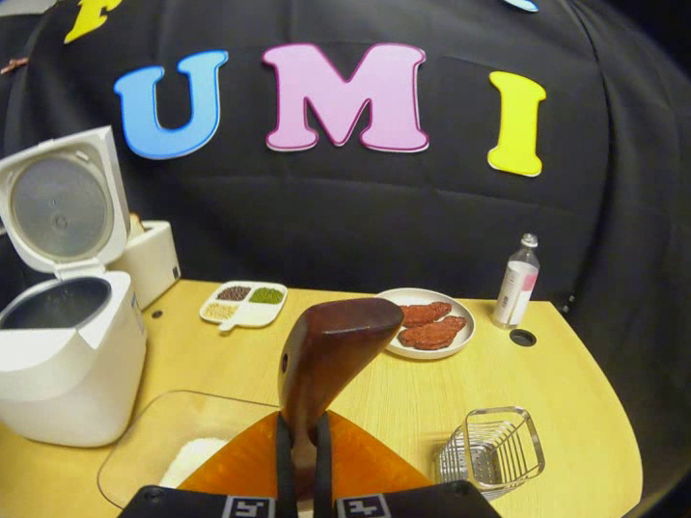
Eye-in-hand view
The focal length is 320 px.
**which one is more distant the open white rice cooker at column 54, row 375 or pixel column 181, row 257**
pixel column 181, row 257

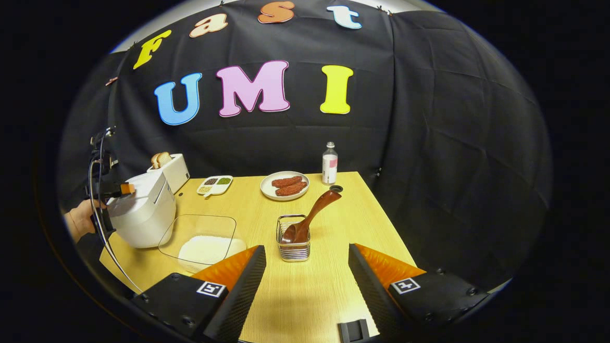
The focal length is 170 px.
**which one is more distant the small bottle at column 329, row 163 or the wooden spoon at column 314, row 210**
the small bottle

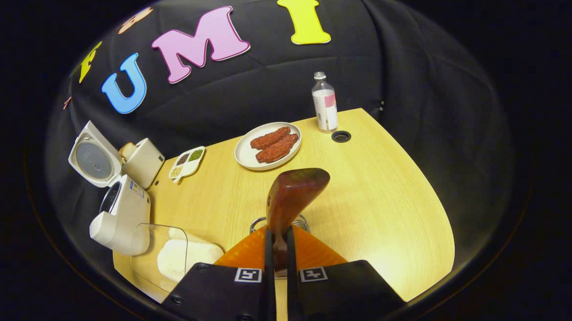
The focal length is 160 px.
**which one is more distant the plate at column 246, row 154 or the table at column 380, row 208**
the plate

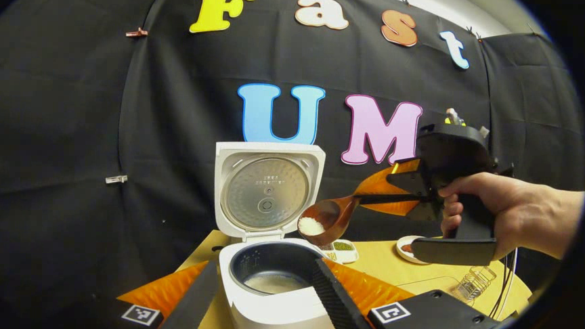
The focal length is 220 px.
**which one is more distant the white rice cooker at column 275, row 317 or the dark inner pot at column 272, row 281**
the dark inner pot

